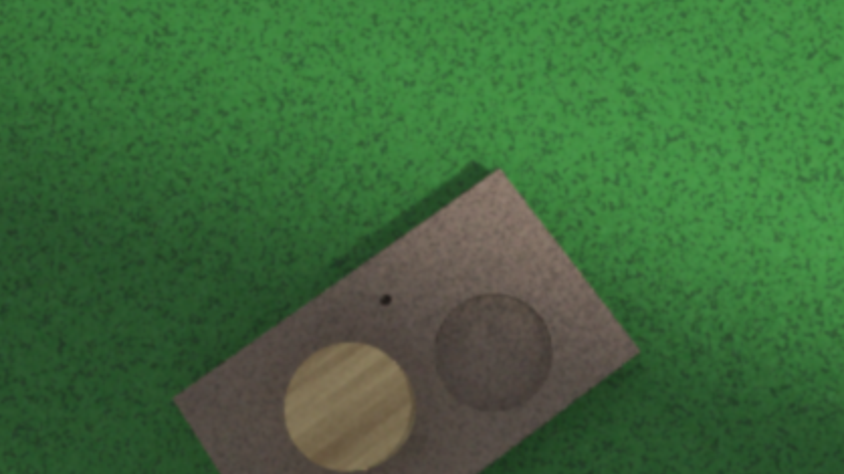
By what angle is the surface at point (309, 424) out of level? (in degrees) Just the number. 0
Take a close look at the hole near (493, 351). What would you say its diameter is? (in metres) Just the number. 0.04
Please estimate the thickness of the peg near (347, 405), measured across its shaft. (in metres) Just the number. 0.04
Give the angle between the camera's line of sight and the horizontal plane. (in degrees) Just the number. 75
